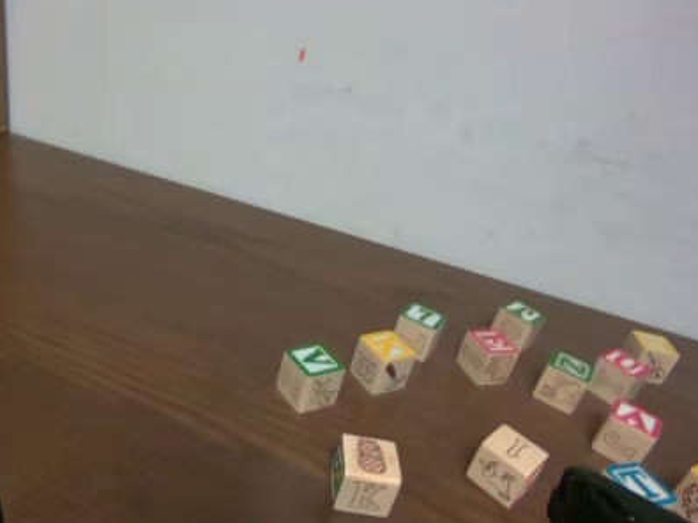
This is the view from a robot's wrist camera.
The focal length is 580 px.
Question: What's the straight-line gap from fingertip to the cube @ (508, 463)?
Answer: 267 millimetres

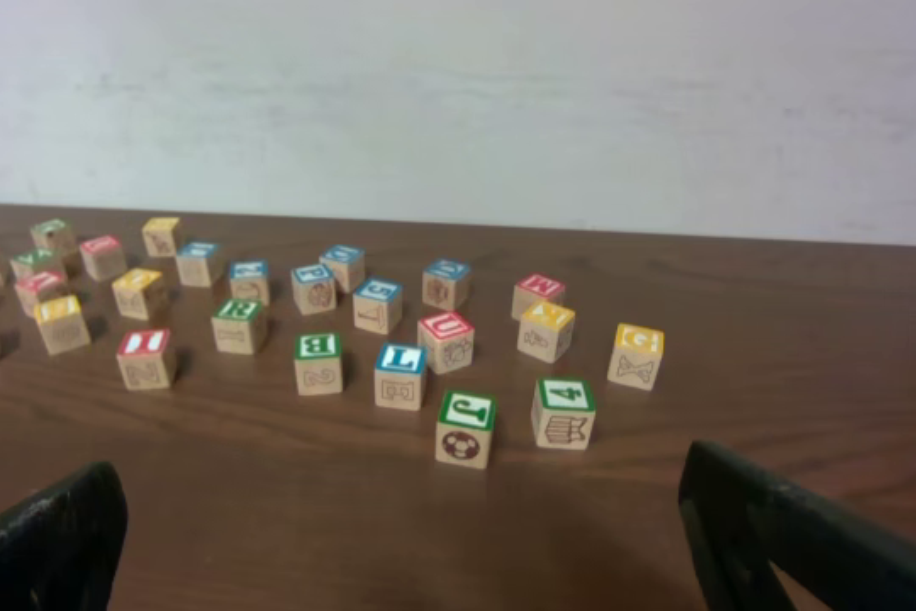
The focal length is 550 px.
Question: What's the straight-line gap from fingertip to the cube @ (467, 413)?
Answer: 224 millimetres

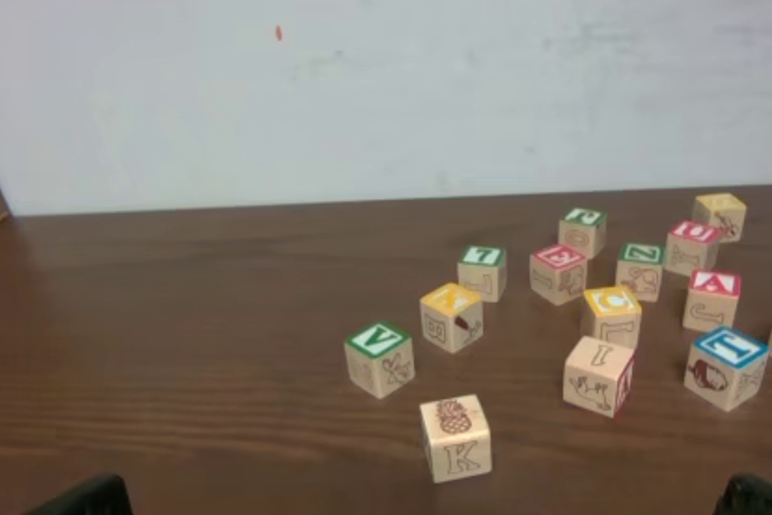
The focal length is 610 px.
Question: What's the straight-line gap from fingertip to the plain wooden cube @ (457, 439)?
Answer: 200 millimetres

